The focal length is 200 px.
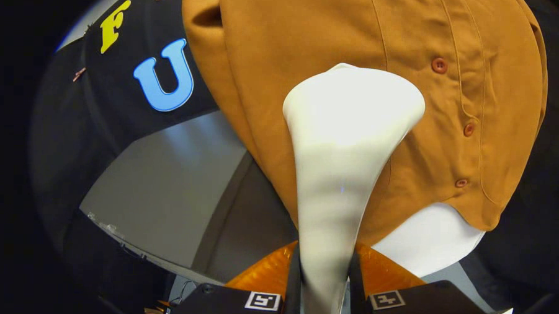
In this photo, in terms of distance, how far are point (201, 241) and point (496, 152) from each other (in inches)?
12.74

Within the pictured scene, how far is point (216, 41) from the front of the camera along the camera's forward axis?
165 millimetres

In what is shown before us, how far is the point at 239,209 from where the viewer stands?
18.4 cm

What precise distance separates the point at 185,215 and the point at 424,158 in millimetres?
237

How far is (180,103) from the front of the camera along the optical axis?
802 millimetres

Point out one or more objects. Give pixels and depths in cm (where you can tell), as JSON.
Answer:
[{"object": "garment steamer", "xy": [346, 131]}, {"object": "soft brown shirt", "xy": [309, 7], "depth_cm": 12.9}]

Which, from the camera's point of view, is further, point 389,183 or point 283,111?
point 389,183

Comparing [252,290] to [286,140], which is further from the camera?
[286,140]

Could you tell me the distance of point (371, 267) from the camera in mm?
90

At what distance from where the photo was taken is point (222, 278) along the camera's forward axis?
133 millimetres

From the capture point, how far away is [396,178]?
0.187 m

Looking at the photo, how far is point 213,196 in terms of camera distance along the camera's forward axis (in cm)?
16.8

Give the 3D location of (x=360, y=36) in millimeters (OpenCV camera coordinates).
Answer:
(62, -120, 135)

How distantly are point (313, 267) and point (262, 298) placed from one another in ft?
0.166

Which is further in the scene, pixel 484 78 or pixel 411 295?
pixel 484 78

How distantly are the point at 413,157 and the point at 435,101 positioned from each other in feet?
0.228

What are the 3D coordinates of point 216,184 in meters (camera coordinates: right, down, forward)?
(-0.059, 0.029, 0.181)

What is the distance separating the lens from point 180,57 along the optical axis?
0.670m
